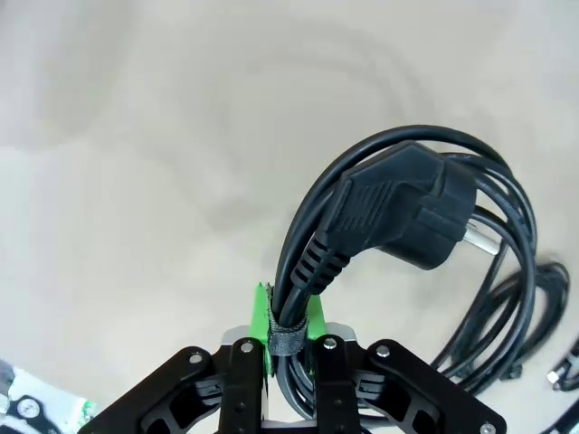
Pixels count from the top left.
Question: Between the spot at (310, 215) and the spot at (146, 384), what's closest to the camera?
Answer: spot at (146, 384)

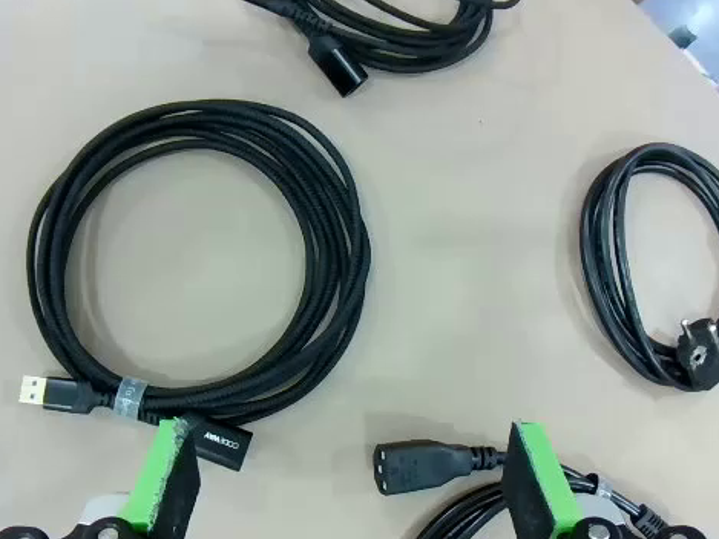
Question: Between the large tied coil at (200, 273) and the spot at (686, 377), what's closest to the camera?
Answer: large tied coil at (200, 273)

